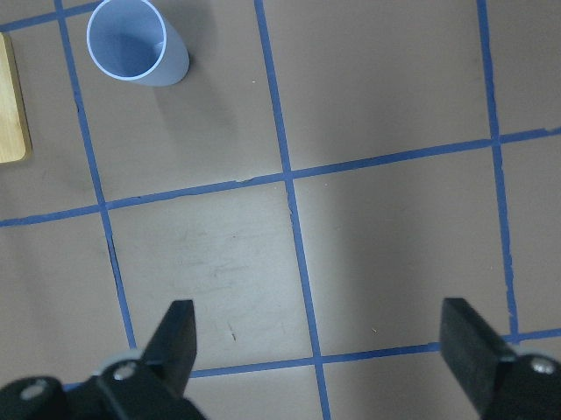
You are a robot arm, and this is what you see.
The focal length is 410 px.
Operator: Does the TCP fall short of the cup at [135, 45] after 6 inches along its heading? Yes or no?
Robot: yes
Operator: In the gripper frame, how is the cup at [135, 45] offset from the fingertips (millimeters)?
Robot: left by 192 millimeters, up by 156 millimeters and forward by 340 millimeters
